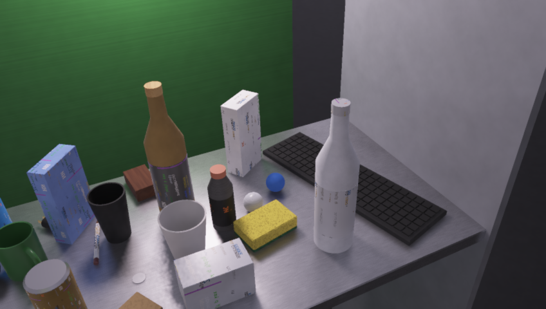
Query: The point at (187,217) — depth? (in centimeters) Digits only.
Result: 85.8
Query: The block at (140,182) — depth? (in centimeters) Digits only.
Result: 99.8
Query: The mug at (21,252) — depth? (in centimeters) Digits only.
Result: 78.5
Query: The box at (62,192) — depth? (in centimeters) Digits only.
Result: 84.4
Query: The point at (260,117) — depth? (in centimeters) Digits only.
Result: 158.3
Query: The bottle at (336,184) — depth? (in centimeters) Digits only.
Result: 75.2
